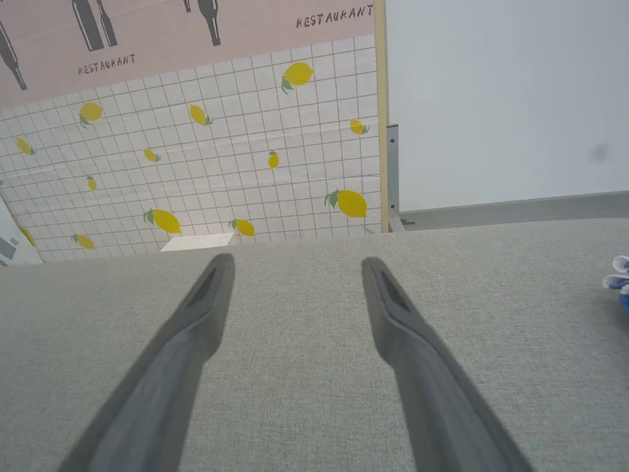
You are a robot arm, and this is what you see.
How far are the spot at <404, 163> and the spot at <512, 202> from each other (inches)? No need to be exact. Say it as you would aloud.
Fifteen inches
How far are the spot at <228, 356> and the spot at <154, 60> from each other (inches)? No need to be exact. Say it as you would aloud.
Thirty-two inches
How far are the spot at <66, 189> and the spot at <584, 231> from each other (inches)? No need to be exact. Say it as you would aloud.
Forty-nine inches
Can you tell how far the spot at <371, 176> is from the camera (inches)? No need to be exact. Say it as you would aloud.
Thirty-five inches
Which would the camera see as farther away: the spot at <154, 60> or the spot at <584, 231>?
The spot at <154, 60>
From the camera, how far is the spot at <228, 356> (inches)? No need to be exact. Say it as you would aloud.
Ten inches
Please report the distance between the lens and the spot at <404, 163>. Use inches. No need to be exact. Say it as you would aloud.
Forty-one inches
